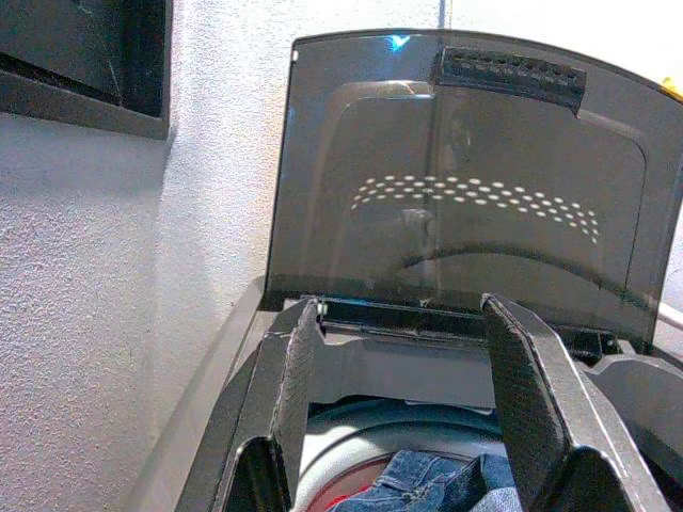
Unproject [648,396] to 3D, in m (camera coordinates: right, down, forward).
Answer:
(0.307, 0.143, 0.436)

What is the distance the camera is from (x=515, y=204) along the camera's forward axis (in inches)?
17.88

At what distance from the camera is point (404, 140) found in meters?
0.430

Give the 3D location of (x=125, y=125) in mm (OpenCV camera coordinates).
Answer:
(-228, -135, 449)

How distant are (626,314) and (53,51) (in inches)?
24.06

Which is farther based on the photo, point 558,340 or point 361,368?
point 361,368

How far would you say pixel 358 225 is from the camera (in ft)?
1.455

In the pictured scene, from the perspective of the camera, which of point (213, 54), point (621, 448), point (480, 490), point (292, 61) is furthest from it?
point (213, 54)

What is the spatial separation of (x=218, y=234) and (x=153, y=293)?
119 millimetres

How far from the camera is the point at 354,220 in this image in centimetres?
44.2

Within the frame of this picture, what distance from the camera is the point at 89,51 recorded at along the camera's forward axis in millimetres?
397

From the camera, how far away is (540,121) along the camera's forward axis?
43.4 centimetres

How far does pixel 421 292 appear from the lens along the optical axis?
0.467m

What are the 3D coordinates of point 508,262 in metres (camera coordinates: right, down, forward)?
(0.177, 0.009, 0.469)

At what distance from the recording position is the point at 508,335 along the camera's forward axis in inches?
3.59

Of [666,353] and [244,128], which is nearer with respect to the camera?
[666,353]

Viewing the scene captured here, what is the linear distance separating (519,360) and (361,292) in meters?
0.375

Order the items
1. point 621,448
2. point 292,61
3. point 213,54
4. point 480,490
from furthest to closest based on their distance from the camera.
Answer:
point 213,54
point 292,61
point 480,490
point 621,448

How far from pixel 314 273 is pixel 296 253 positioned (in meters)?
0.028

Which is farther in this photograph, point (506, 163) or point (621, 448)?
point (506, 163)

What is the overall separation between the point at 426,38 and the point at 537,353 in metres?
0.399

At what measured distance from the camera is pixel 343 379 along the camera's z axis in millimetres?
432

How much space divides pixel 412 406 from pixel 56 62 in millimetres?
454
